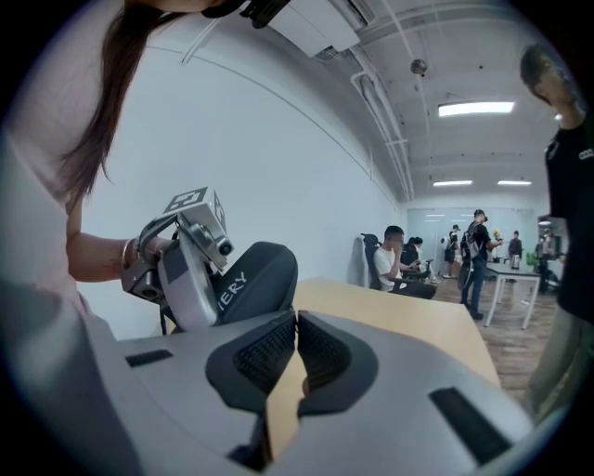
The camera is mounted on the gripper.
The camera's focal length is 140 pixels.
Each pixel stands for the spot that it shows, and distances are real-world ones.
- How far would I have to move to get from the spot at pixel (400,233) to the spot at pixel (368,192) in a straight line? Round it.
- Roughly 93 cm in a straight line.
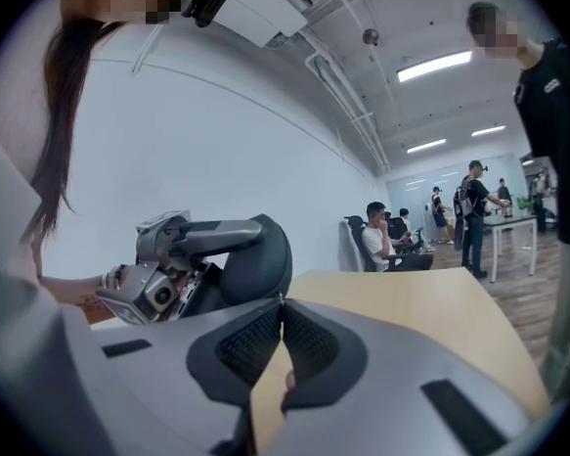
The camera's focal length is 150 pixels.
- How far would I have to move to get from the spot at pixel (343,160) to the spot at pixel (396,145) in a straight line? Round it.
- Roughly 355 cm in a straight line.
